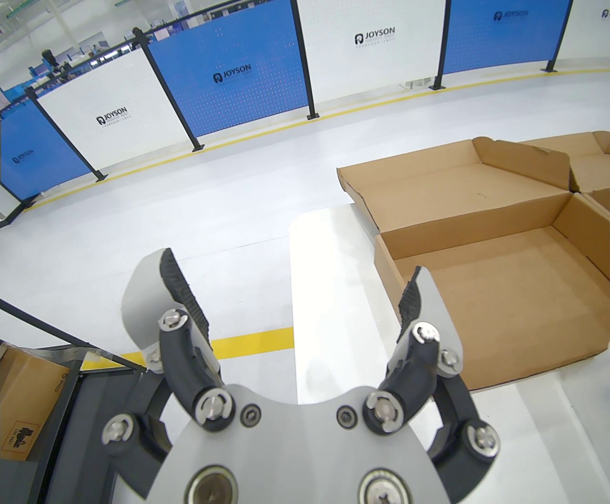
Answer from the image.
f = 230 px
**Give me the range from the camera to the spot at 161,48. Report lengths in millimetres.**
approximately 2028 millimetres

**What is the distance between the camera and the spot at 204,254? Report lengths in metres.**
approximately 1.475 metres

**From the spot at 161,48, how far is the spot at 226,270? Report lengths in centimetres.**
approximately 235.5 centimetres

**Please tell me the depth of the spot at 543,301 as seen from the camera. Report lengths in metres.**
approximately 0.284 metres

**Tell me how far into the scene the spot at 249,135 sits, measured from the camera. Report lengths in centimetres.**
approximately 265.3 centimetres

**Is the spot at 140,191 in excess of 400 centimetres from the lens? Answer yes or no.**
no

